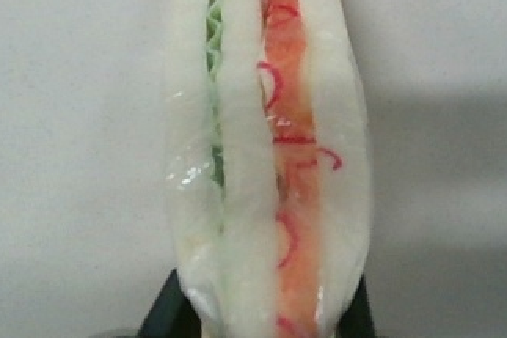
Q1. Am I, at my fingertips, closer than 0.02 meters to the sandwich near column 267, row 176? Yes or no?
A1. No

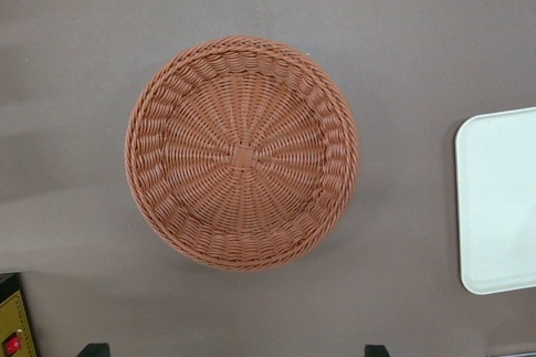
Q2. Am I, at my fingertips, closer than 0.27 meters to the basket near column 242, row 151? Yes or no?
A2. No

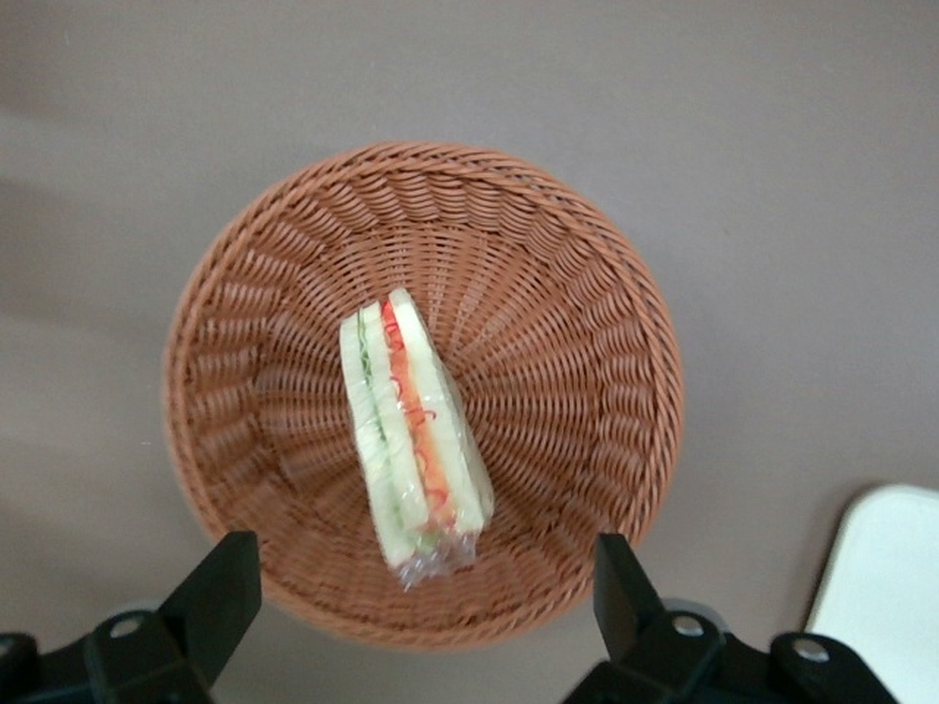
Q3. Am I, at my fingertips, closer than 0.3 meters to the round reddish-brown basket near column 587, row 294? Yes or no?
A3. Yes

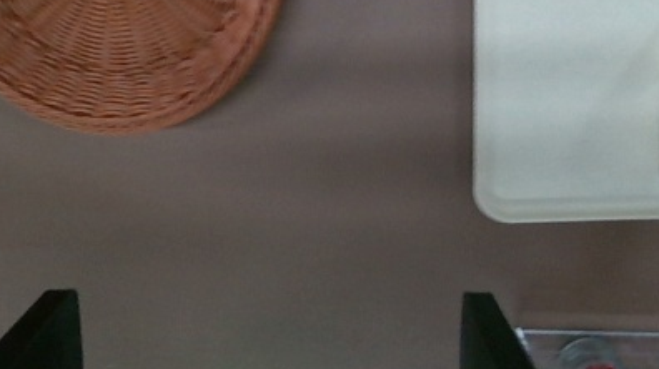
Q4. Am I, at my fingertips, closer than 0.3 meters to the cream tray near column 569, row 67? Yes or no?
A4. No

